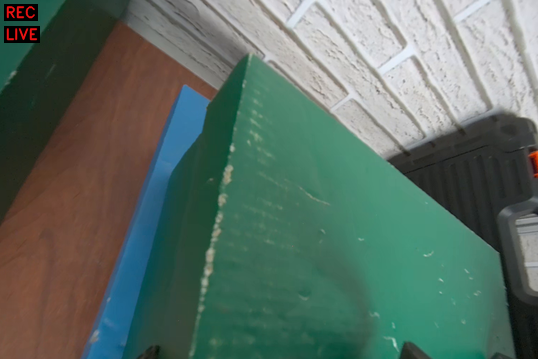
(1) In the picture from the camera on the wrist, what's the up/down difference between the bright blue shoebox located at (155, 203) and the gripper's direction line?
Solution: Nudge it 1.7 centimeters up.
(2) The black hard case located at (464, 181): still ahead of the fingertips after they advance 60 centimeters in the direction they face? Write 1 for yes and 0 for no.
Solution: 0
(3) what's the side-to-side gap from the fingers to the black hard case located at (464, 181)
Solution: Should be 28.7 centimeters right.
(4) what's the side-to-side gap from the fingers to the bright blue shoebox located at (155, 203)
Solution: Best guess: 9.4 centimeters left.
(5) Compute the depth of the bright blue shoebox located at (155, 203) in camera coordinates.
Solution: 17.2 centimeters or so.
